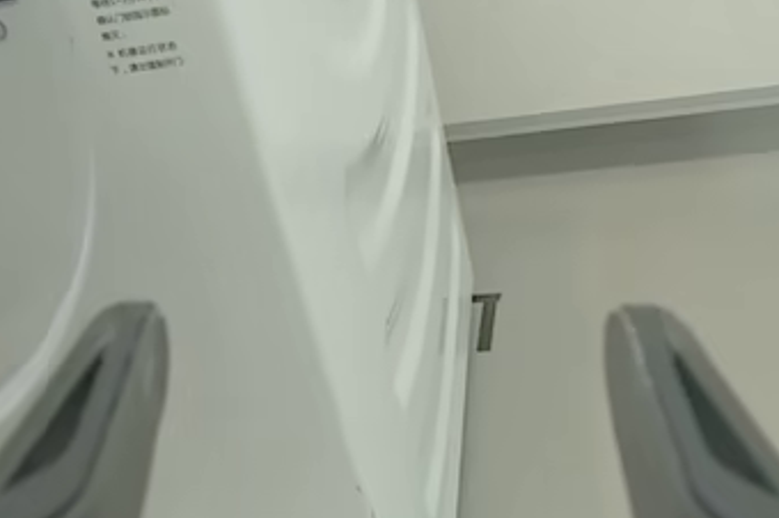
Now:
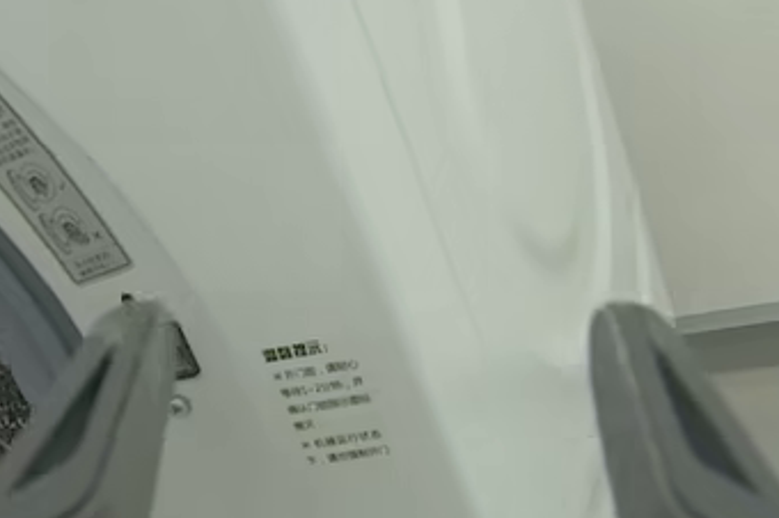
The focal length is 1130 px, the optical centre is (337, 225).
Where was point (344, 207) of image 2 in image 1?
out of view
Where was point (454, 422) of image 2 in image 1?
[237, 40]
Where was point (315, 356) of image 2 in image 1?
out of view
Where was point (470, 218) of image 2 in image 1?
out of view
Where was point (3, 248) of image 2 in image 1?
out of view
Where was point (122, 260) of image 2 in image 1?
out of view
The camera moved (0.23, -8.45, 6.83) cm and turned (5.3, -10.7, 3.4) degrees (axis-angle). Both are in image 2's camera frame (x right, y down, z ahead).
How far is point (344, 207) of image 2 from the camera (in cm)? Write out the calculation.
Match in image 1: out of view, so can't triangulate
Estimated depth ~ 29.2 cm
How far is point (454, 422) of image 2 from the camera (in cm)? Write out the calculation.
Match in image 1: (237, 40)
Lens distortion: small
Corrected for the turn = (237, 40) rotated by (-5.3, 10.7, -3.4) degrees = (441, 146)
Disparity in y = 146 - 422 = -276 px
Pixels from centre = 146 - 225 = -79 px
Depth = (focal length * move down - pixels from centre * move ahead) / disparity = (1130 * (-8.45) - (-79) * 6.83) / (-276) = (-9548.5 - (-539.57)) / (-276) = -9008.93 / (-276) = 32.6 cm
